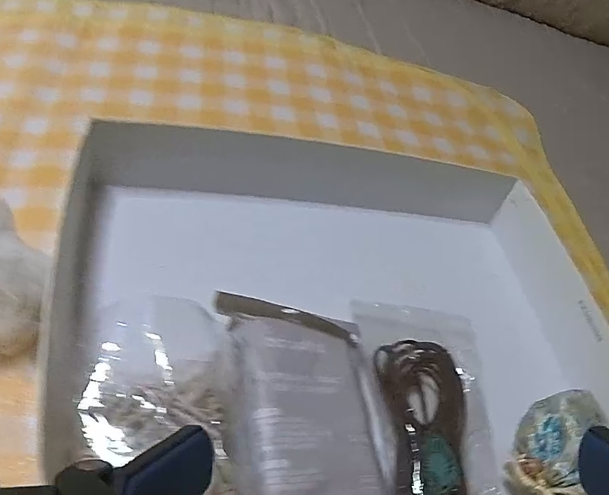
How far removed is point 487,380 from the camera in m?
0.32

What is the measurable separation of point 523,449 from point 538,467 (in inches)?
0.67

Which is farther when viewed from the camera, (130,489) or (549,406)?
(549,406)

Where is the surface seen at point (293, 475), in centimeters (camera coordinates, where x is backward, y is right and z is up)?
(-22.5, -0.7, -9.6)

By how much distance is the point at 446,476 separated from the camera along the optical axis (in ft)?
0.83

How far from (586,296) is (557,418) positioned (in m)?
0.11

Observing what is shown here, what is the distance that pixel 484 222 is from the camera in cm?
43.0

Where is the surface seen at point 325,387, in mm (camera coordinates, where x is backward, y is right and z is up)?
(-261, 9, -66)

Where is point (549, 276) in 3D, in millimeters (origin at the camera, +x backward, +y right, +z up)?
(-371, 173, -19)

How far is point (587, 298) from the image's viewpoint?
33.7 centimetres

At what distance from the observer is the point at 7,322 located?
235 mm

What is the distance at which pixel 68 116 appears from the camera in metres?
0.39

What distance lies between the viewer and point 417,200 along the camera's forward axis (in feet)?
1.33

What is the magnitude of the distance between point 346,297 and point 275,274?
1.78 inches

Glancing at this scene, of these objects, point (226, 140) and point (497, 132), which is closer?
point (226, 140)

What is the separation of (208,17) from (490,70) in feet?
1.20

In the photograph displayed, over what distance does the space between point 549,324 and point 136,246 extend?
0.28 metres

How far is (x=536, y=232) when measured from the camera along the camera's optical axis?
388 millimetres

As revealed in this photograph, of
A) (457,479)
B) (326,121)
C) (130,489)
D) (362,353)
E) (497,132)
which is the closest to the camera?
(130,489)

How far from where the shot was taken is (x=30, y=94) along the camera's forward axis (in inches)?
15.38

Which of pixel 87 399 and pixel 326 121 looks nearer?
pixel 87 399

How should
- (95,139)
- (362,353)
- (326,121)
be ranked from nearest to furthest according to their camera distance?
(362,353), (95,139), (326,121)

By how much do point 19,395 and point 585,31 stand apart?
42.42 inches
